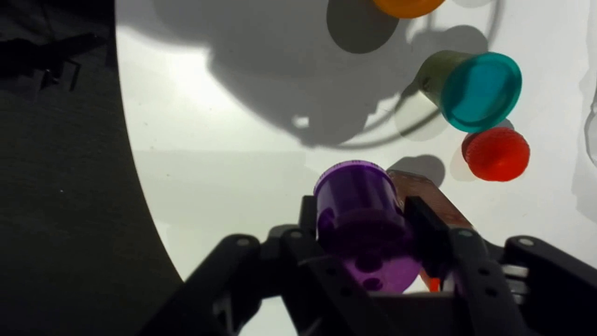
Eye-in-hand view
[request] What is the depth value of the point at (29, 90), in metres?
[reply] 0.235 metres
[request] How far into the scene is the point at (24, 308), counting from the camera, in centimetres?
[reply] 127.2 centimetres
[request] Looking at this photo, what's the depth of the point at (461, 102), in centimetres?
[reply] 21.8 centimetres
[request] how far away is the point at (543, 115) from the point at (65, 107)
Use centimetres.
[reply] 108.7 centimetres
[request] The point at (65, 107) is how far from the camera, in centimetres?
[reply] 95.0 centimetres
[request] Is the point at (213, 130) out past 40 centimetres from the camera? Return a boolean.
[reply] false
